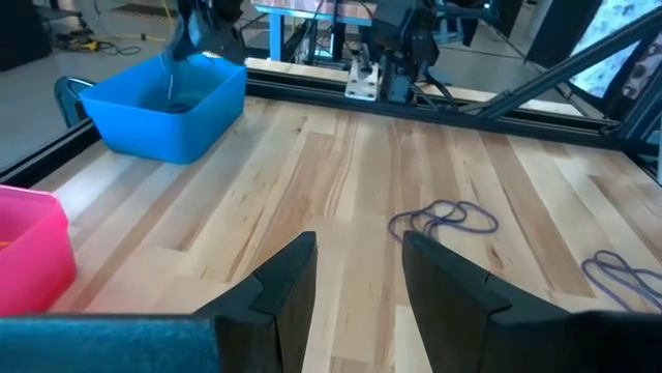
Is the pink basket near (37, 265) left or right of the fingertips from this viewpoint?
Left.
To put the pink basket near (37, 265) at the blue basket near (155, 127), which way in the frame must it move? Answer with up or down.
Up.
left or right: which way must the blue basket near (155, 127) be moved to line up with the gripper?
Right.
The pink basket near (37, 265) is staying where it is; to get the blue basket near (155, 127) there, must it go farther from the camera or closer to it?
Closer.
